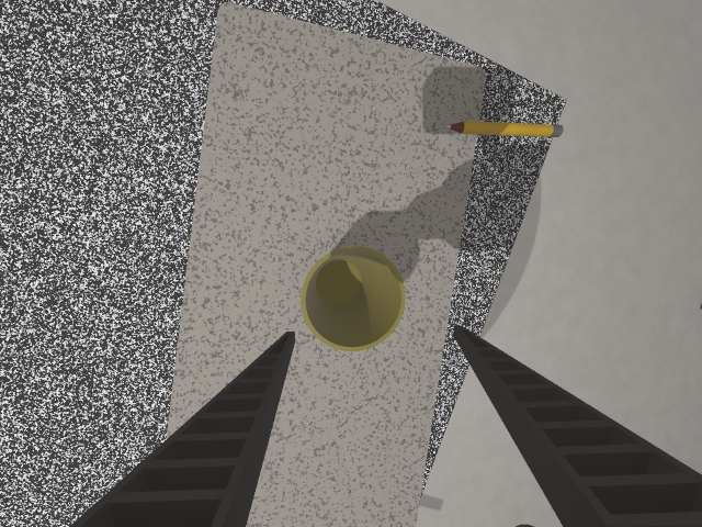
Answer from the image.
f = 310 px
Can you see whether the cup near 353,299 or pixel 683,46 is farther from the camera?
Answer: pixel 683,46
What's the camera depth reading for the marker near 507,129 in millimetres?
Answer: approximately 307mm
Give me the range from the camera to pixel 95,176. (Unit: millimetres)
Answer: approximately 265mm
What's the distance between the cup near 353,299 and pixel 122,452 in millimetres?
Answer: approximately 249mm
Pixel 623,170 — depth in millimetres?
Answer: approximately 1072mm
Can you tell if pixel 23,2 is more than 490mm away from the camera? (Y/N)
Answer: N
